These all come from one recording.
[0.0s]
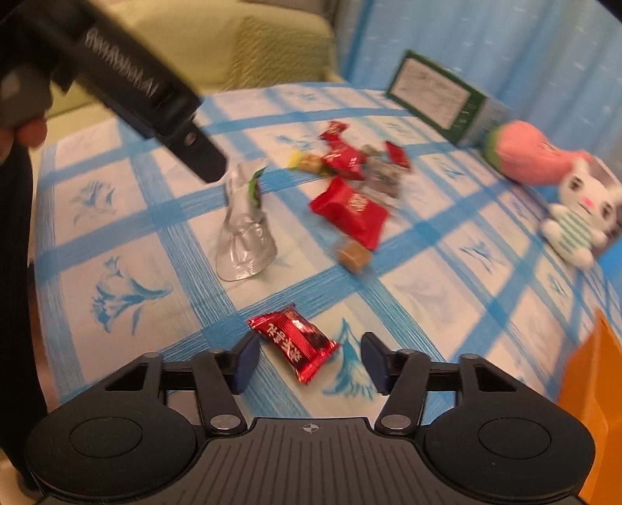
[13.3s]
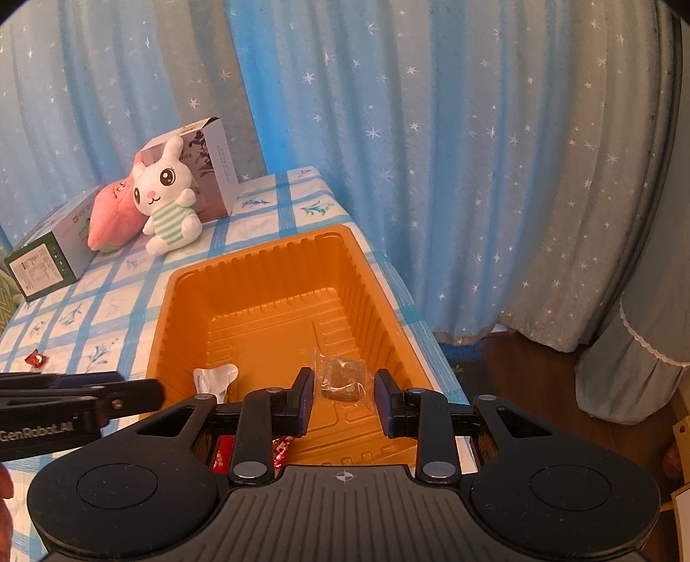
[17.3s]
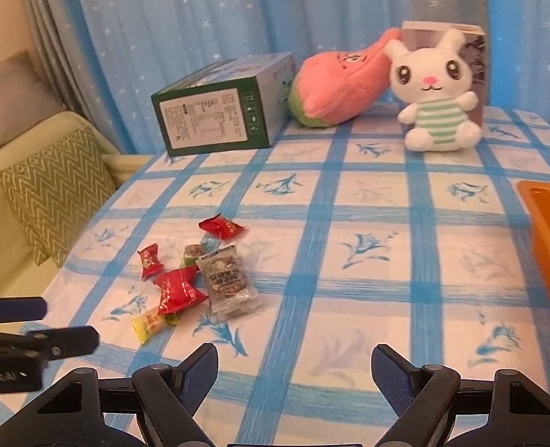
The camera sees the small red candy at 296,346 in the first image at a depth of 16 centimeters.
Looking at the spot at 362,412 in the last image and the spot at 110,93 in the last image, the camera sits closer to the spot at 362,412 in the last image.
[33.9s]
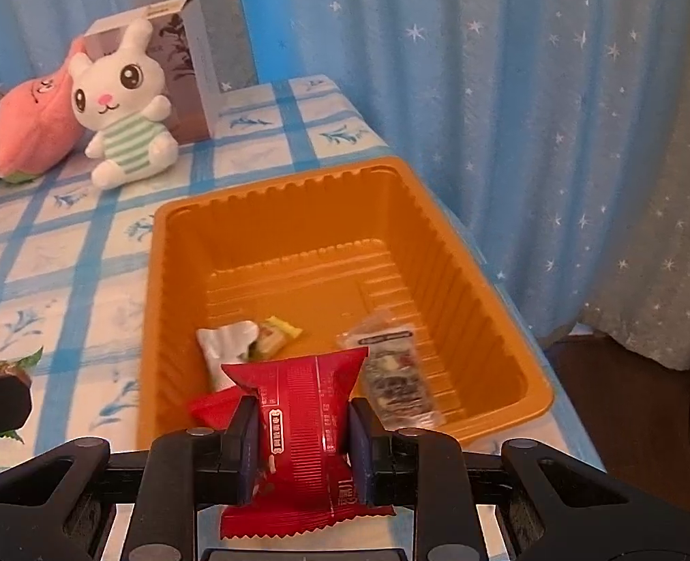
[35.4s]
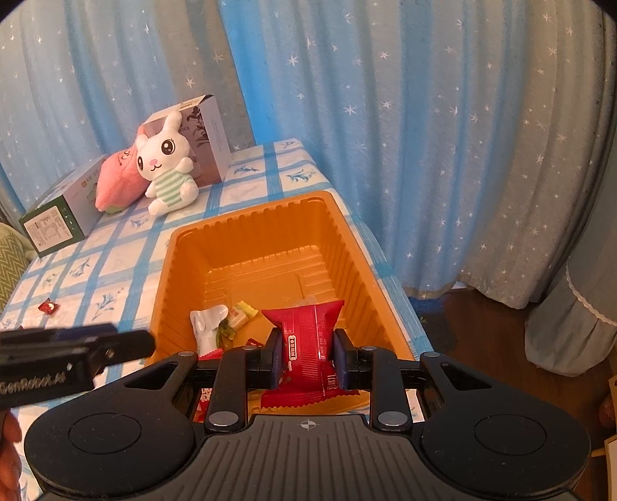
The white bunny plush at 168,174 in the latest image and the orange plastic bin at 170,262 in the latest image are 26 centimeters apart.
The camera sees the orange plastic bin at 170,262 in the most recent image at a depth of 31 centimeters.
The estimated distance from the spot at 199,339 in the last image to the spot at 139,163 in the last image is 41 centimeters.
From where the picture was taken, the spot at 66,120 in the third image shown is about 119 centimeters away.
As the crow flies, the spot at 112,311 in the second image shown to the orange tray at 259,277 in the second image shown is 27 centimeters.
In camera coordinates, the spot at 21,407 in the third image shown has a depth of 25 centimeters.
